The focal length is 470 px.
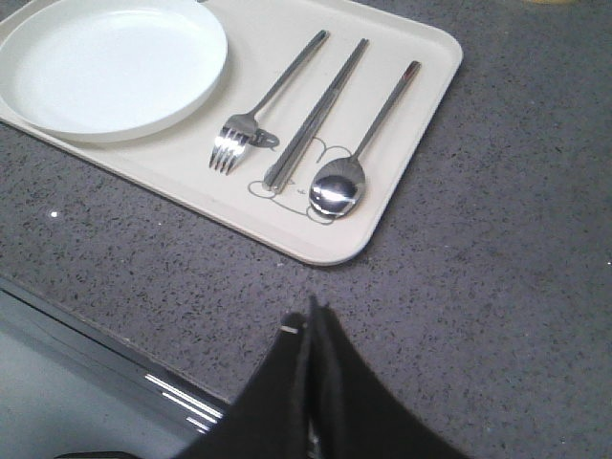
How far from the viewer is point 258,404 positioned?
7.4 cm

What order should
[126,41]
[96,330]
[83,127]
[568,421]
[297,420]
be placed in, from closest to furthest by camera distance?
[297,420] → [568,421] → [96,330] → [83,127] → [126,41]

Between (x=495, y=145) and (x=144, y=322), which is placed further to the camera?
(x=495, y=145)

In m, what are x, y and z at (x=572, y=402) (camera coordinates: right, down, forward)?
(0.150, 0.102, 0.264)

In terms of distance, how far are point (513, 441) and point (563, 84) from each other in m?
0.300

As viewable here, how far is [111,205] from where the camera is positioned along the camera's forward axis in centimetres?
33.1

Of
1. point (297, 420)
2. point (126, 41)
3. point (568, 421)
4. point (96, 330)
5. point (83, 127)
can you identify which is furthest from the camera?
point (126, 41)

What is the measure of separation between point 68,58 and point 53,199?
14.4cm

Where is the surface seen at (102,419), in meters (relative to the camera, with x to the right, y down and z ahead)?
(-0.430, 0.431, 1.020)

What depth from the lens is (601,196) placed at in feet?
1.120

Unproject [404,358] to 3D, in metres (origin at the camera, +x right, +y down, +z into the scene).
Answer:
(0.059, 0.081, 0.276)

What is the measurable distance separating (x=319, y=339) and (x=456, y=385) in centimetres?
20.4

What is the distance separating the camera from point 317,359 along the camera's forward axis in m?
0.090

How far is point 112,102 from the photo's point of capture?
0.378 m

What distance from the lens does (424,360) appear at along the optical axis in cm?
27.5

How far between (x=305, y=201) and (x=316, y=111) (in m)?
0.085

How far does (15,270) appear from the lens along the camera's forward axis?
0.303 meters

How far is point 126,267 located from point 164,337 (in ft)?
0.184

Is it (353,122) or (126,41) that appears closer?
(353,122)

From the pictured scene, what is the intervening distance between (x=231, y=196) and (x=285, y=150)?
2.15 inches

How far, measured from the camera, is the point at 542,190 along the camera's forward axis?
34.4 cm

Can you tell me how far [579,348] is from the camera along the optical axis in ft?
0.921

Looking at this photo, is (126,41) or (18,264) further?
(126,41)
